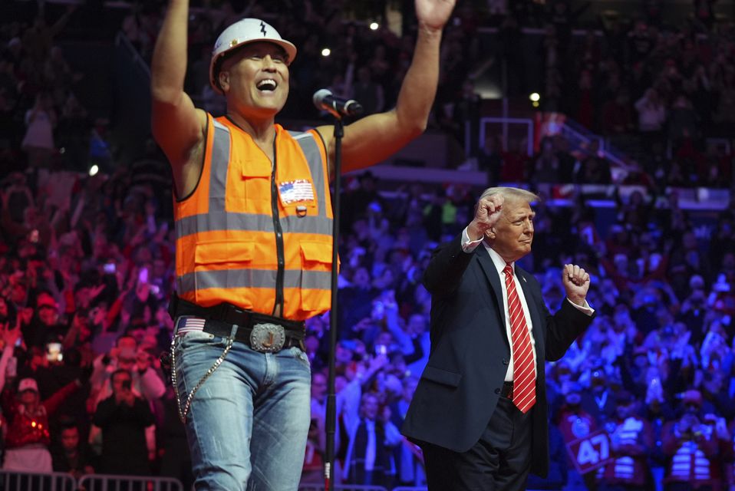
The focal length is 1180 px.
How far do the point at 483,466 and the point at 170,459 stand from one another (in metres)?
5.64

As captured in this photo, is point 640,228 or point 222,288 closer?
point 222,288

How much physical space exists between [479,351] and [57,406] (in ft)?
19.7

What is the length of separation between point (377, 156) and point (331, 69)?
14.2 m

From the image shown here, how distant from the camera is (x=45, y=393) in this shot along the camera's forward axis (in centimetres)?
1020

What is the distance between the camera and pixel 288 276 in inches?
160

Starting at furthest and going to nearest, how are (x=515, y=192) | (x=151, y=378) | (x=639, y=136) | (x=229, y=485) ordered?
(x=639, y=136), (x=151, y=378), (x=515, y=192), (x=229, y=485)

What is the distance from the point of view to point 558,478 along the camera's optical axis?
10422 mm

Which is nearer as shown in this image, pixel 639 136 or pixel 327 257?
pixel 327 257

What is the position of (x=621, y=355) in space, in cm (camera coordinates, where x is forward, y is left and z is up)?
(1264, -272, -118)

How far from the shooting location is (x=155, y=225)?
14133mm

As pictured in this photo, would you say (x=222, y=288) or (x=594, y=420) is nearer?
(x=222, y=288)

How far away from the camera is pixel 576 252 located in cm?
1530

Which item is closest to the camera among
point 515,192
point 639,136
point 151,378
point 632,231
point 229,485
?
point 229,485

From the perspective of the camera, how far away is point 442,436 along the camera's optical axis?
5.04 m

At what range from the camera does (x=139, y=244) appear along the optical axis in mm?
13383

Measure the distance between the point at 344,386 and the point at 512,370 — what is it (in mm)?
6002

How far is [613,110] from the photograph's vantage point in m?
20.2

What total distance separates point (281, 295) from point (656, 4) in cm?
2327

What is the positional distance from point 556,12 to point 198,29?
7.44 meters

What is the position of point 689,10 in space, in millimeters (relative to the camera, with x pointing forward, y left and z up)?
(26625, -7285, 5322)

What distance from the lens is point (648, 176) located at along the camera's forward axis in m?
18.7

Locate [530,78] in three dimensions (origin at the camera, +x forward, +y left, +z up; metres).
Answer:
(21.45, -2.97, 3.04)
